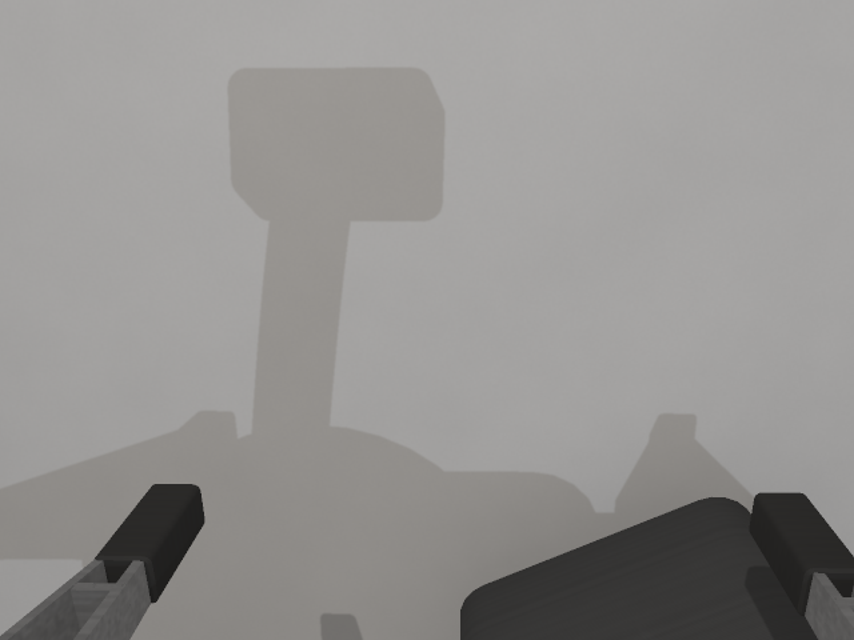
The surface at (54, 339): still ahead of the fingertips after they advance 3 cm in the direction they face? Yes.
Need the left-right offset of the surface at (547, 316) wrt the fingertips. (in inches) 0.7 in right, more or less.
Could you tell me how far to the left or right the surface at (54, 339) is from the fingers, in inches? Estimate: 4.4 in left.
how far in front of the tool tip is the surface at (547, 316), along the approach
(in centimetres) 5.4 cm more.
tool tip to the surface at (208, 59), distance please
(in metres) 0.118 m.
